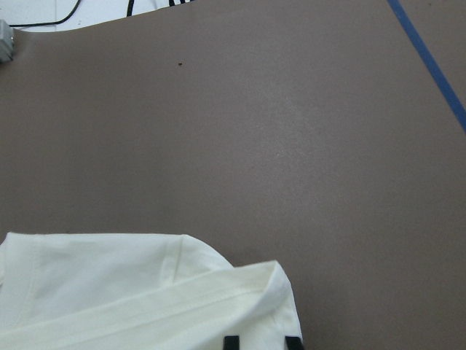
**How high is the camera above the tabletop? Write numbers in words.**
Twenty-five centimetres.

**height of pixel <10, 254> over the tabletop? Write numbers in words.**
Two centimetres.

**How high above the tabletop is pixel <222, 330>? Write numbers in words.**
Three centimetres.

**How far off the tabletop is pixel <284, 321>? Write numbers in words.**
Three centimetres.

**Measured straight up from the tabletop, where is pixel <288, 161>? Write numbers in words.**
Zero centimetres.

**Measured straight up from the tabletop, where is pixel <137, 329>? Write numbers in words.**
Two centimetres.

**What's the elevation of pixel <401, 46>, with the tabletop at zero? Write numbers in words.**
Zero centimetres.

